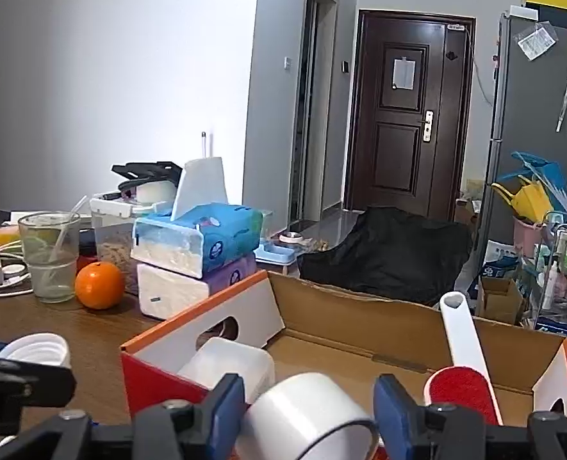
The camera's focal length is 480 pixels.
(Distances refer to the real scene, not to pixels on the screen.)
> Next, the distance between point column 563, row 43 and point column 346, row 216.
272 centimeters
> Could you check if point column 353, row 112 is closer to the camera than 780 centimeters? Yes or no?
yes
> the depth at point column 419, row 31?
436 centimeters
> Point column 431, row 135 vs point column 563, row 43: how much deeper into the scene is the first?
211 centimeters
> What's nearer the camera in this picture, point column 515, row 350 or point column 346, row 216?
point column 515, row 350
